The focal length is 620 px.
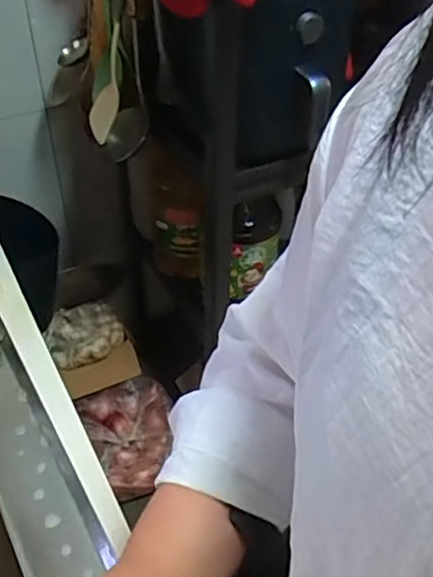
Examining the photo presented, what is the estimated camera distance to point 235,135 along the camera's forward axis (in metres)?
1.003

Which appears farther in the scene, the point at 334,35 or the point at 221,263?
the point at 221,263

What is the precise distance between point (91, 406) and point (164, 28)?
93.6 cm

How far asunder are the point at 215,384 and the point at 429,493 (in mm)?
252

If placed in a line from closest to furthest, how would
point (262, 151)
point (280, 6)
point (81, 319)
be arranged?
1. point (280, 6)
2. point (262, 151)
3. point (81, 319)

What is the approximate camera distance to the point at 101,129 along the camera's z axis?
1138mm

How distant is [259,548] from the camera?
41.2cm

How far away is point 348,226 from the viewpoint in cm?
28.6

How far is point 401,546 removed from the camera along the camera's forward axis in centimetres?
22.7

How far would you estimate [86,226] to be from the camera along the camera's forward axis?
1.695 m

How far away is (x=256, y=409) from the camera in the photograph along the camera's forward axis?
1.377ft

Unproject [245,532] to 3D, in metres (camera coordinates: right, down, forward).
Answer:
(0.019, 0.162, 0.414)

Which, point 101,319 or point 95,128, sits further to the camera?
point 101,319

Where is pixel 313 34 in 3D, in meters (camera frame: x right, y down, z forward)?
(0.150, -0.391, 0.948)

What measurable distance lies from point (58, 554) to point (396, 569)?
1.598 feet

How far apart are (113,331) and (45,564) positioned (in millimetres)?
974

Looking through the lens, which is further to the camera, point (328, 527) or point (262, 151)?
point (262, 151)

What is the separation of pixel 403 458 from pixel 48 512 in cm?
52.2

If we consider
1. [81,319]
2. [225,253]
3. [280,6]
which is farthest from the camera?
[81,319]

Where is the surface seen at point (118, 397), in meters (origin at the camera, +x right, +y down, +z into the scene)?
(-0.248, 0.278, 1.585)

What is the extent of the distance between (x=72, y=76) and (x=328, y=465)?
3.558 ft

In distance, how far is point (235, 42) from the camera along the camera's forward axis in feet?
2.949

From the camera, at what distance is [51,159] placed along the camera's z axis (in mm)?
1484
